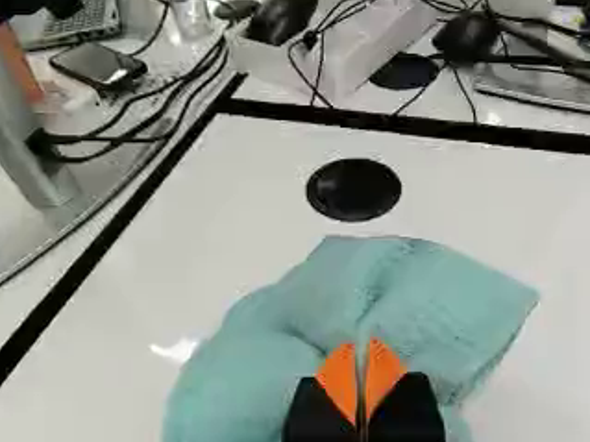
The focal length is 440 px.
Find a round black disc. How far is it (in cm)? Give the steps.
Location: (354, 187)
Edges: (306, 190), (402, 190)
Apparent size = 402 - 306 = 96 px
True size ≈ 8.8 cm
Depth = focal length · true size / apparent size = 440 · 8.8 / 96 = 40.3 cm
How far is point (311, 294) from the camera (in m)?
0.22
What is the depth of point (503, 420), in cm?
26.9
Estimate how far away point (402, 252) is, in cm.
23.2
